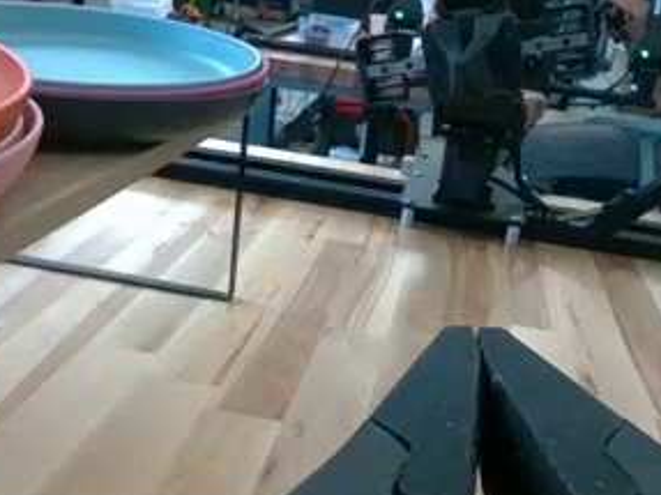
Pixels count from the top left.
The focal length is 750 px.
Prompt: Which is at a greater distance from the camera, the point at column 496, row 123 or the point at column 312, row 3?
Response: The point at column 312, row 3

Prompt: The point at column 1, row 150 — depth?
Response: 228 millimetres

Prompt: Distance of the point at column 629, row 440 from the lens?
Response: 68 millimetres

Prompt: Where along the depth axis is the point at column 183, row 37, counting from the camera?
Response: 461 millimetres

